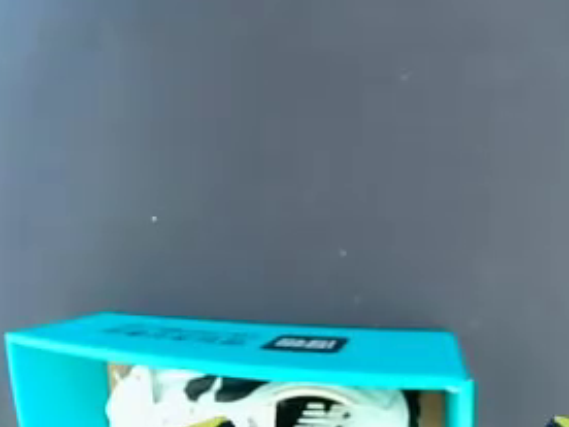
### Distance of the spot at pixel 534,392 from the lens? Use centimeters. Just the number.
30.7

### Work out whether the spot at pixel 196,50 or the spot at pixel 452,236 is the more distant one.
spot at pixel 196,50

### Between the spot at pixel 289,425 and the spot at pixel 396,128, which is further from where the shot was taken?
spot at pixel 396,128

